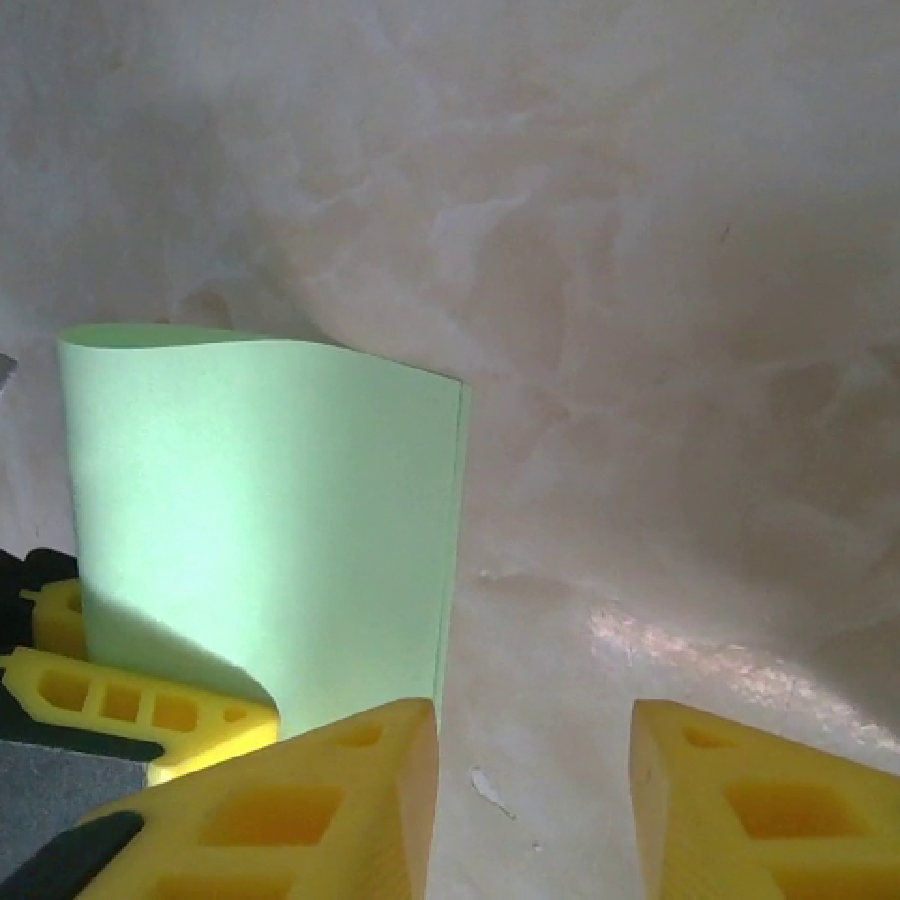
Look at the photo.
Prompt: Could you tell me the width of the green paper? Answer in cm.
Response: 7.9 cm

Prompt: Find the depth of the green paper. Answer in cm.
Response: 14.8 cm

